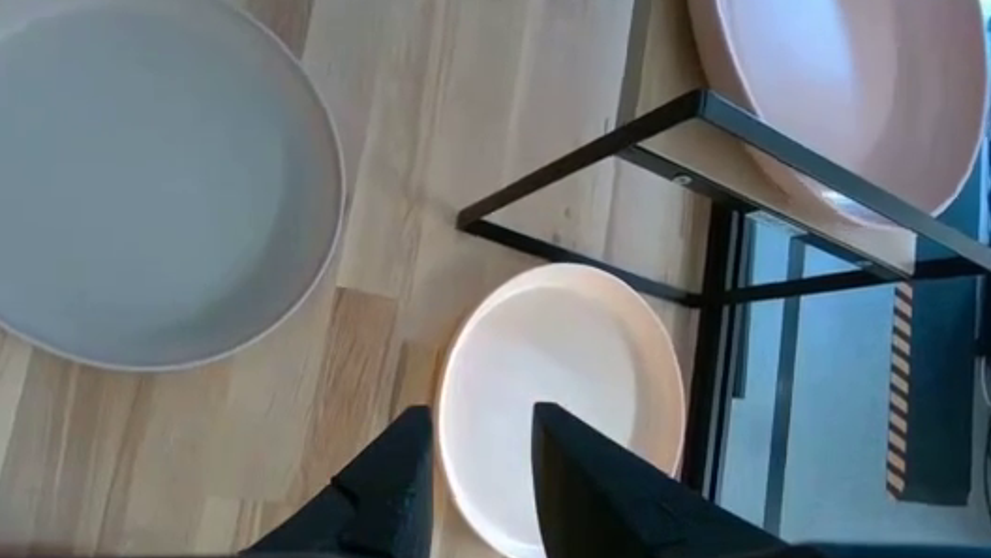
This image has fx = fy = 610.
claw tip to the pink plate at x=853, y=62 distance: 32 centimetres
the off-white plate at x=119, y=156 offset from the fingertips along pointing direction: 20 centimetres
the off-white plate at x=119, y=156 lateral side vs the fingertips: left
